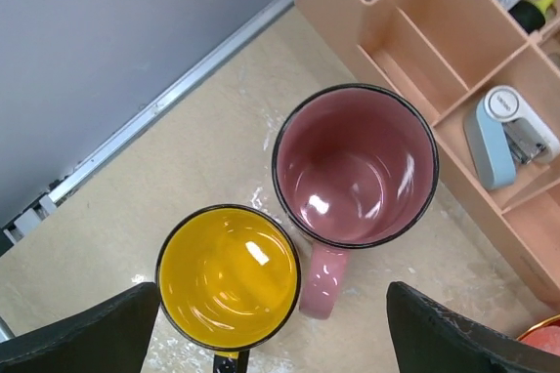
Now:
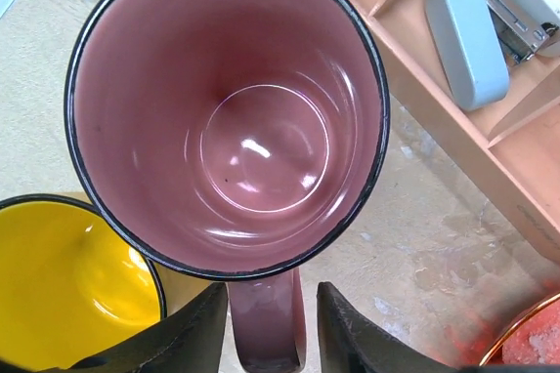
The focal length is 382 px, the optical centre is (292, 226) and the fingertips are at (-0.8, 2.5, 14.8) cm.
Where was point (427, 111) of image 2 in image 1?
[460, 188]
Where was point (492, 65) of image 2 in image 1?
[505, 164]
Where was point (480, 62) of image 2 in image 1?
[497, 161]
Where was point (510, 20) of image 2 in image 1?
[516, 139]
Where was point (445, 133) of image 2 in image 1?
[471, 204]
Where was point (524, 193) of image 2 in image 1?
[525, 247]
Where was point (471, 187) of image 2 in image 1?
[488, 244]
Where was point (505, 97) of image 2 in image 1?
[513, 184]
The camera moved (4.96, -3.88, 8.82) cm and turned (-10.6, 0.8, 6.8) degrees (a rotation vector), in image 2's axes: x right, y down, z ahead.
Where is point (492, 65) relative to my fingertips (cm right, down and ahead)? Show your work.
Same point in image 1: (505, 164)
Lens distortion: small
With the camera's turn undone = (505, 164) rotated by (10.6, -0.8, -6.8) degrees = (496, 63)
Shift in x = 496 - 492 = 4 px, too small to triangulate
Depth ≈ 15.7 cm
Right of the camera = (x - centre x) · depth / focal length = (492 - 292) · 15.7 / 382 = 8.2 cm
Down from the camera = (y - centre y) · depth / focal length = (65 - 226) · 15.7 / 382 = -6.6 cm
Offset = (right, down, depth) - fingertips = (8.2, -6.6, 15.7) - (-0.8, 2.5, 14.8) = (9.0, -9.1, 0.9) cm
Would the fingertips close on that exact spot? no
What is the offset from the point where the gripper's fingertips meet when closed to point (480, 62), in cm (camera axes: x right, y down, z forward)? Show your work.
Same point in image 1: (497, 161)
Lens distortion: small
With the camera's turn undone = (497, 161) rotated by (10.6, -0.8, -6.8) degrees = (488, 61)
Shift in x = 488 - 480 = 8 px, too small to triangulate
Depth ≈ 15.7 cm
Right of the camera ≈ 7.8 cm
Down from the camera ≈ -6.9 cm
Offset = (right, down, depth) - fingertips = (7.8, -6.9, 15.7) - (-0.8, 2.5, 14.8) = (8.6, -9.4, 0.9) cm
Would the fingertips close on that exact spot? no
